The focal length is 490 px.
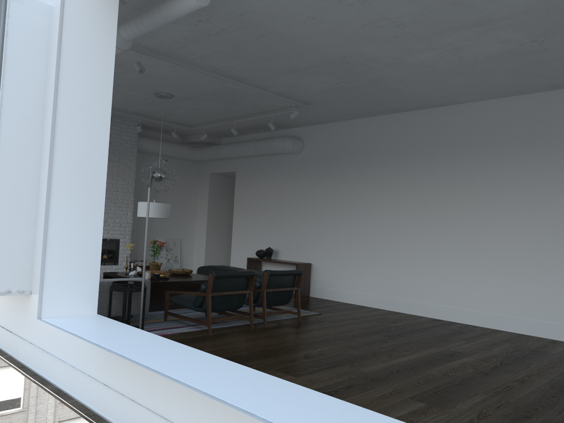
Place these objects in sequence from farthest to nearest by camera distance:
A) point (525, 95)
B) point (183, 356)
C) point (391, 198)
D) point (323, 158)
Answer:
1. point (323, 158)
2. point (391, 198)
3. point (525, 95)
4. point (183, 356)

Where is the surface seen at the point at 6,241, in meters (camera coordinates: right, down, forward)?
(-2.14, 0.23, 3.80)

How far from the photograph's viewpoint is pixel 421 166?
766 centimetres

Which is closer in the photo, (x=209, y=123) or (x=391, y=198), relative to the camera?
(x=391, y=198)

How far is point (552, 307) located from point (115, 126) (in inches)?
316

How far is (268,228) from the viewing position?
996 cm

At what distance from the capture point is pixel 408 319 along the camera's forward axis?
7147 mm

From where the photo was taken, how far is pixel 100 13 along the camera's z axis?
3.12m

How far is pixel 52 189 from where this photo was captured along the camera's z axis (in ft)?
9.57

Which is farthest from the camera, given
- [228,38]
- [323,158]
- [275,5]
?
[323,158]

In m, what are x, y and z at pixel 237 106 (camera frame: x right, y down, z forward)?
(-0.75, -1.76, 8.15)

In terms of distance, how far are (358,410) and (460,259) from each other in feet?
19.5

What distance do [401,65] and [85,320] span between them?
4.56m

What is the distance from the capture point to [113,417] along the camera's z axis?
2.89m

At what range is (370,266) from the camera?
26.9 feet

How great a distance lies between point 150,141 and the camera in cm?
1026

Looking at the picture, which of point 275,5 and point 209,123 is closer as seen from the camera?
point 275,5

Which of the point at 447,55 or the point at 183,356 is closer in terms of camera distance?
the point at 183,356

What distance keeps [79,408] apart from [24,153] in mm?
2030

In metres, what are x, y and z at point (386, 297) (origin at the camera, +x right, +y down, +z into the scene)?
(1.70, 1.39, 7.94)

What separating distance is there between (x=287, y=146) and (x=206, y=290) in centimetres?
444

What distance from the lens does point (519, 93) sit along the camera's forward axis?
6617mm

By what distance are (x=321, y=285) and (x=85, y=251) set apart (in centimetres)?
624
